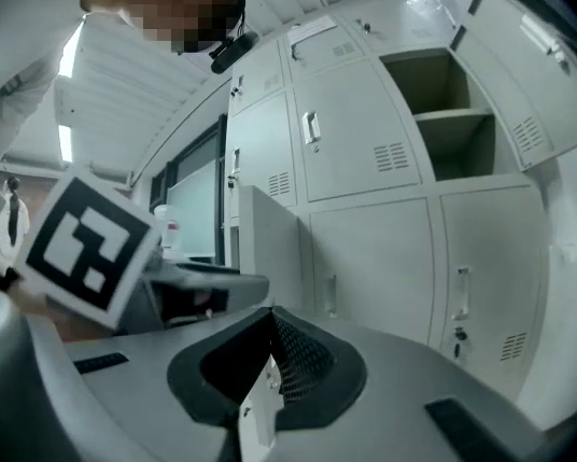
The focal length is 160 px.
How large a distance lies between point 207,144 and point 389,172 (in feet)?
8.354

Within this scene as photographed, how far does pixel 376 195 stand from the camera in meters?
0.339

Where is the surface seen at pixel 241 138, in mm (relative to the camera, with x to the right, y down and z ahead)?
(-171, -351, 547)

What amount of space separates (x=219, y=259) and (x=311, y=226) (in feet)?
4.836

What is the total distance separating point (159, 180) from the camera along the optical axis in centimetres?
287.2

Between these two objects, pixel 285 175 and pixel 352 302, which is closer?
pixel 352 302

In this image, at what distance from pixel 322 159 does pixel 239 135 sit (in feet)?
1.204

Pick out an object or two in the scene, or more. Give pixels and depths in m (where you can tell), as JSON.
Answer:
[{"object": "locker bank", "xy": [366, 147], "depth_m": 0.348}, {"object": "marker cube", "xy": [86, 247]}]

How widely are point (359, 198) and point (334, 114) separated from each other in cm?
24.5

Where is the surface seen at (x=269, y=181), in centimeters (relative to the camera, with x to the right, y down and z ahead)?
(-5.5, -14.9, 47.3)

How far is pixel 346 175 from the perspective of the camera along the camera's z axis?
0.371m

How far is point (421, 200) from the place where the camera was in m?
0.295

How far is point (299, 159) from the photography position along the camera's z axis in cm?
42.8

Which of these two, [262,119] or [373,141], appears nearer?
[373,141]

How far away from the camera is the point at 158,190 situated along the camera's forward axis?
2.846 m

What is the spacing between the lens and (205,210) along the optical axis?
1.921 m

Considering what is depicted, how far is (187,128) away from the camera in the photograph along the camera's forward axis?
190.3 cm

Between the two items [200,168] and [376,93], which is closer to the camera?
[376,93]
